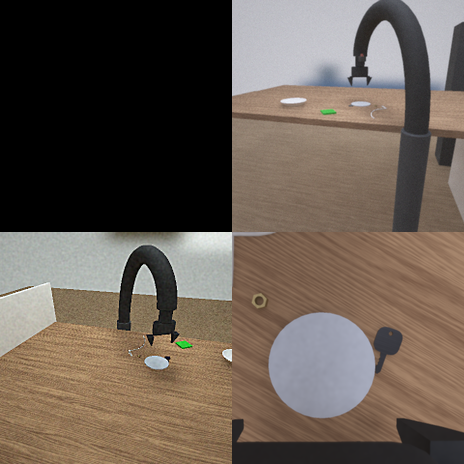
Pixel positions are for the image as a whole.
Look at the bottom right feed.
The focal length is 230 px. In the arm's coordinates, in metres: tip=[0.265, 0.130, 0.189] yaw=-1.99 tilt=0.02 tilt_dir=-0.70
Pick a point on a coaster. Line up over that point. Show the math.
Coaster: at (322, 365)
Going straight down, the gripper lands at: (325, 381)
Offset right in the image ≈ -0.004 m
Offset up in the image ≈ 0.016 m
Image right, in the arm's axes = (cos(yaw), sin(yaw)) = (cos(-1.99), sin(-1.99)) = (-0.407, -0.913)
Image up, in the arm's axes = (-sin(yaw), cos(yaw)) = (0.913, -0.407)
Move = offset right * image right + offset up * image up = -0.004 * (-0.407, -0.913) + 0.016 * (0.913, -0.407) = (0.016, -0.003) m
New position = tip + move = (0.265, 0.130) + (0.016, -0.003) = (0.281, 0.127) m
Length of the move = sqrt(0.016^2 + (-0.003)^2) = 0.016 m
Already lined up (within 0.02 m)? 0.016 < 0.02, so yes
